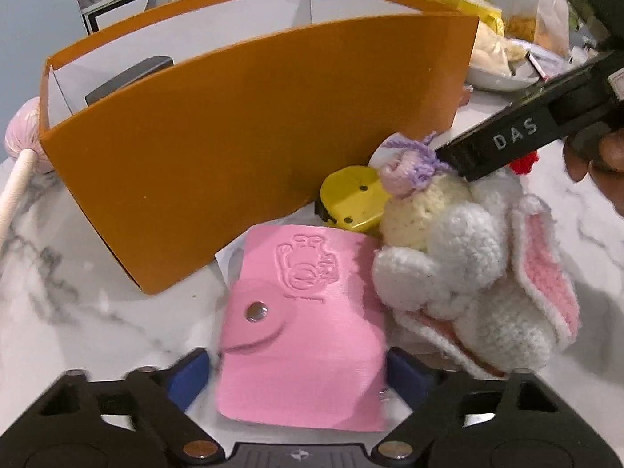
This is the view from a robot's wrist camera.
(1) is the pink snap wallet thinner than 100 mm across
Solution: Yep
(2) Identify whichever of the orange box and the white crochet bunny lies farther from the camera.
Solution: The orange box
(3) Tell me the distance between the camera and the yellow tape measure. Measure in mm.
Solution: Around 187 mm
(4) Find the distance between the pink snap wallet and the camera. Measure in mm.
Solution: Around 139 mm
